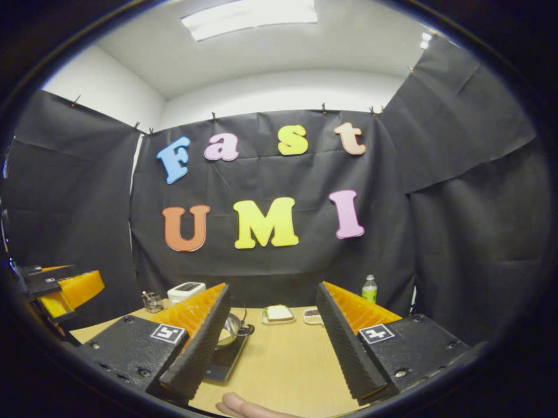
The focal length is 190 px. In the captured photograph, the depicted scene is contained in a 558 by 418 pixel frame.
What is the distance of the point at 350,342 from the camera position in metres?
0.067

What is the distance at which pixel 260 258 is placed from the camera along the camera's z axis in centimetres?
102.7

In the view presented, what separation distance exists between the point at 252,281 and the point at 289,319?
382mm

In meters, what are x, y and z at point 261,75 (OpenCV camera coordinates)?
(-0.186, -1.872, 1.738)

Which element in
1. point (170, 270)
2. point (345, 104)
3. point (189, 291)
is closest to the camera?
point (189, 291)

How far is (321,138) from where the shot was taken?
50.25 inches

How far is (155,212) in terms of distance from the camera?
1.029 metres

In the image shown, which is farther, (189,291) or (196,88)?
(196,88)

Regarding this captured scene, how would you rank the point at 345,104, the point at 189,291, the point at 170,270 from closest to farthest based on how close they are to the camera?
the point at 189,291
the point at 170,270
the point at 345,104

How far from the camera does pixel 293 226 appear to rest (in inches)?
42.98

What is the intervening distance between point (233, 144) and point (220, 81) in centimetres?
154.5

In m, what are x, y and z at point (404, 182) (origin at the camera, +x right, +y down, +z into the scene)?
(0.843, -0.210, 1.047)

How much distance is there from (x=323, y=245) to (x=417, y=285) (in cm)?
72.2

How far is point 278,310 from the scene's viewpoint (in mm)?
731

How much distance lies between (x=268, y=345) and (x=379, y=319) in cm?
61.7

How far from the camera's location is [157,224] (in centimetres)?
101.1

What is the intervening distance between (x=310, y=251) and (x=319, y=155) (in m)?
0.719

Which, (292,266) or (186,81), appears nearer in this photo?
(292,266)

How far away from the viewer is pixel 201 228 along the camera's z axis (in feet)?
3.385

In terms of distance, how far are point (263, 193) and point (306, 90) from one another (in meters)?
1.516

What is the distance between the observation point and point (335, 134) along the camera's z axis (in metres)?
1.258

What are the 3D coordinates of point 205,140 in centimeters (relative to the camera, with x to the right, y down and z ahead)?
(-50.1, -54.3, 114.2)

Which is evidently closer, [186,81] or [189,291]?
[189,291]
